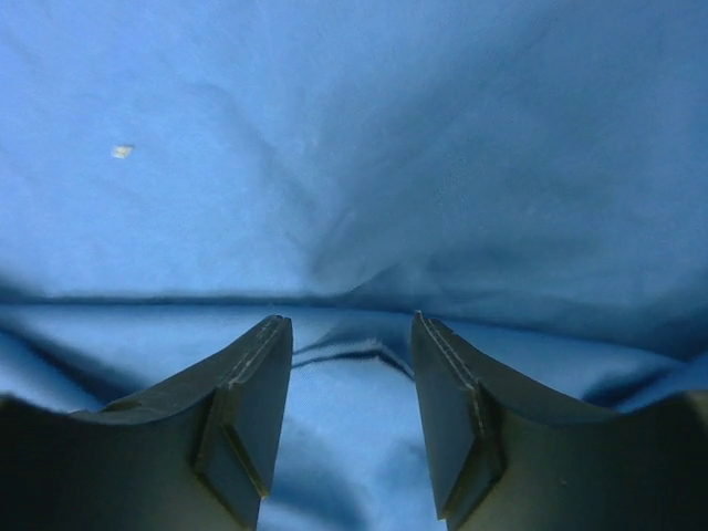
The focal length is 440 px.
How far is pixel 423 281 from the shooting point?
0.530 ft

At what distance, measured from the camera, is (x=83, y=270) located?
180 mm

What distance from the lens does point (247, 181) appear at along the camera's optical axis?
15.6 centimetres

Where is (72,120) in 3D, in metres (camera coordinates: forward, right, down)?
(0.154, -0.100, -0.052)

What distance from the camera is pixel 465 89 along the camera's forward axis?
134 mm

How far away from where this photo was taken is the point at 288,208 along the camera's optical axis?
15.8cm

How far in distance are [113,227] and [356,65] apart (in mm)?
112

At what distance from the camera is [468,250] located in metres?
0.155

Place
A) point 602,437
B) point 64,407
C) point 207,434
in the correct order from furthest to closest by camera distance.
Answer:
point 64,407
point 207,434
point 602,437

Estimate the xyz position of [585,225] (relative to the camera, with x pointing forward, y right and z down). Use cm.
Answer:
(14.6, 7.9, -1.3)

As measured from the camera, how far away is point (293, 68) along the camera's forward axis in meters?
0.138

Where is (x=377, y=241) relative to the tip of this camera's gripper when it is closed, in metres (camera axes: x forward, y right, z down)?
(0.009, 0.012, -0.027)

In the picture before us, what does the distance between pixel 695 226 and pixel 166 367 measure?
20.2 centimetres

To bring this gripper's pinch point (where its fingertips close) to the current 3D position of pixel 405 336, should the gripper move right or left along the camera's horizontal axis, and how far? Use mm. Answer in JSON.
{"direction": "right", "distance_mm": 23}

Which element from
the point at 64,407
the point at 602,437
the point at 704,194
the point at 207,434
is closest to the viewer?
the point at 602,437

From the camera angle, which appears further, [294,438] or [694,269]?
[294,438]

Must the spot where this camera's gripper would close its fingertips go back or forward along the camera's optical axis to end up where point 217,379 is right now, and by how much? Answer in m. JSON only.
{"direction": "back", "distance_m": 0.063}

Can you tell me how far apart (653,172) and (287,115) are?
0.119 meters

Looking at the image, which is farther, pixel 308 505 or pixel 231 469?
pixel 308 505

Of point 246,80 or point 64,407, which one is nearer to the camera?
point 246,80

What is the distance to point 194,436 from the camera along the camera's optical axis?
62 mm

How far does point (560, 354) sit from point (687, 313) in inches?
1.80

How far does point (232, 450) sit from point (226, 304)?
0.328ft

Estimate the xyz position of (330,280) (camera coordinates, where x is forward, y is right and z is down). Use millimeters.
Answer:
(167, -8, 6)

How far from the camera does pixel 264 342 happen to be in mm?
113

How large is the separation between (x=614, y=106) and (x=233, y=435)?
0.454 feet

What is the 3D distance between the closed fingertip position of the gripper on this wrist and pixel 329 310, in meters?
0.021
